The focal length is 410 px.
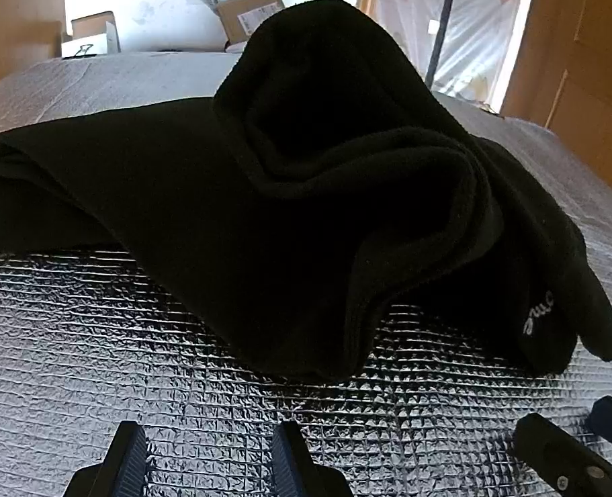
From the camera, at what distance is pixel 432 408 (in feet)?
0.499

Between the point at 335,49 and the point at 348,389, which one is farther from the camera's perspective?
the point at 348,389

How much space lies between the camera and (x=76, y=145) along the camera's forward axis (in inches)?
5.91

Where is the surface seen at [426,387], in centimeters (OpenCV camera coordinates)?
(5.1, 5.4, 15.9)

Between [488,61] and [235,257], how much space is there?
1973mm

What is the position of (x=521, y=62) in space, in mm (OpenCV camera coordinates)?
(1005, -866, 1553)

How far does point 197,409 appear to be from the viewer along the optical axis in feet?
0.425

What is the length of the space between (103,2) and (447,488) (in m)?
1.486

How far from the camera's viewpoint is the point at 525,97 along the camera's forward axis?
1546mm

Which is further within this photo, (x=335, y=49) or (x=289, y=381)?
(x=289, y=381)

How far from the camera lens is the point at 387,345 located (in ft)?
0.566

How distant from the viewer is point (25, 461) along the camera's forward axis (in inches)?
3.70

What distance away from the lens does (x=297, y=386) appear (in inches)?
5.76

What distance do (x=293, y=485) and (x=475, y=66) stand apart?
1.997 metres

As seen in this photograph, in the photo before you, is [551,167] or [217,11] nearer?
[551,167]

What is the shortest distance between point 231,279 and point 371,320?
4.7 cm

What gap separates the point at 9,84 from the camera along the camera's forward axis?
0.355m

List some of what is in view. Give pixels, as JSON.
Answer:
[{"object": "black fleece garment", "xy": [283, 215]}]
